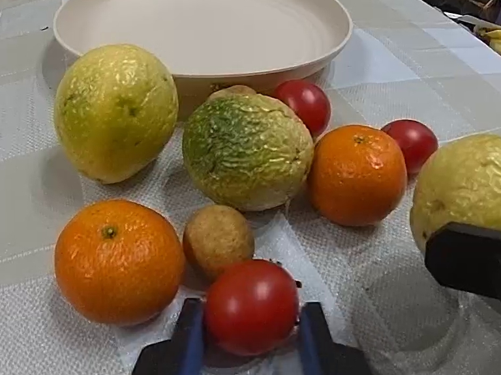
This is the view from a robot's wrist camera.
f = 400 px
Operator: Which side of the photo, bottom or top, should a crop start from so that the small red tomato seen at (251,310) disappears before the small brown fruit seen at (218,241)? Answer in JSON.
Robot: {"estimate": "bottom"}
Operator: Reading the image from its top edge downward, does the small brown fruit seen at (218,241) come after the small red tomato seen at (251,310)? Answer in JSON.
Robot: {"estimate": "no"}
